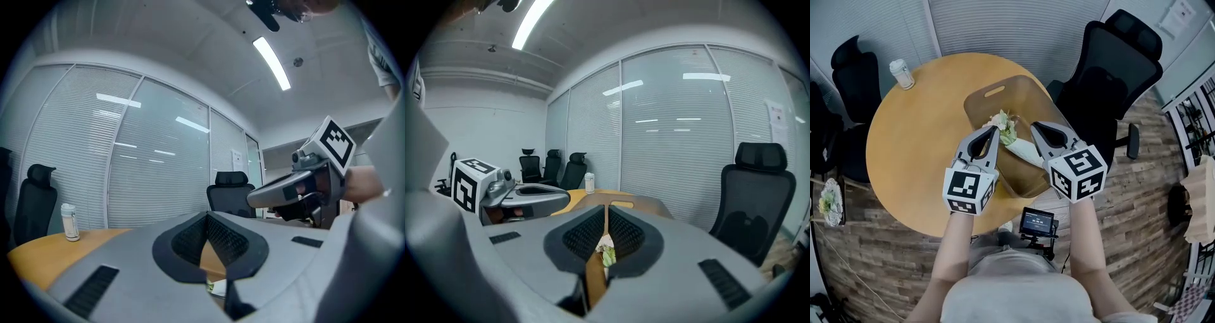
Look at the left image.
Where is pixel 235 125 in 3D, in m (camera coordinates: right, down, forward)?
(0.685, -0.791, 1.924)

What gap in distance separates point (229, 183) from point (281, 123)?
283.9 cm

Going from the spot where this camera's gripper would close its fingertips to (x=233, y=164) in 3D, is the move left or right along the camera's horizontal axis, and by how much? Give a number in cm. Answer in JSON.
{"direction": "right", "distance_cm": 49.2}

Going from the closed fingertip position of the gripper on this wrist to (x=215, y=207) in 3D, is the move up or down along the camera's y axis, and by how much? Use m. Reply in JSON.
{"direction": "down", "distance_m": 0.381}

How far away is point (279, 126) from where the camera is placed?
2.333m

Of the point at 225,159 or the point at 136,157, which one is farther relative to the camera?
the point at 225,159

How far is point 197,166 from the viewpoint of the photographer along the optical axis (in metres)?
1.138

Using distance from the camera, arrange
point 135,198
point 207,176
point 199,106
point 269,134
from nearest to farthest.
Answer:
point 135,198 → point 207,176 → point 199,106 → point 269,134

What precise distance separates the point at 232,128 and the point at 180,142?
48.16 inches

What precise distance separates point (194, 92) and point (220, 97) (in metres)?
0.710

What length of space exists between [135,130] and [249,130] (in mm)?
2480

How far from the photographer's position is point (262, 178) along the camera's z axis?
7.879ft

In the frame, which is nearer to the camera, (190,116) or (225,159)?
(190,116)

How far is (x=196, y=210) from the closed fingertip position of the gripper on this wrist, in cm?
103.6

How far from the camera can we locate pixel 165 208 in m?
0.823

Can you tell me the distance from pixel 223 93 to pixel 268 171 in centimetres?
501.8

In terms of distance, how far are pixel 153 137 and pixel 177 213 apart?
0.811 metres

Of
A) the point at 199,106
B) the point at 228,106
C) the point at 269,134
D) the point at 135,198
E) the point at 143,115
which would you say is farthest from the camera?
the point at 269,134

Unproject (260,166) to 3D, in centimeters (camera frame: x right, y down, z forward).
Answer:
(160.9, 12.8, 248.6)

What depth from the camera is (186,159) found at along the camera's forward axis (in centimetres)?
106.7

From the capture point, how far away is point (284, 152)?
3.606 metres

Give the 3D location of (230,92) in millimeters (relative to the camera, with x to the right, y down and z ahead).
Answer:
(704, -1851, 2131)

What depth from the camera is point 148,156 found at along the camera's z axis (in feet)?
2.691

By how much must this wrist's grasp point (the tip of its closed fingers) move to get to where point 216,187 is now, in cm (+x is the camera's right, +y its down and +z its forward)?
(11.5, 19.6, 82.5)

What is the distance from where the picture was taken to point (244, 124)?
222.1cm

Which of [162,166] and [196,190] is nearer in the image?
[162,166]

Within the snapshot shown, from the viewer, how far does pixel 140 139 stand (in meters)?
0.792
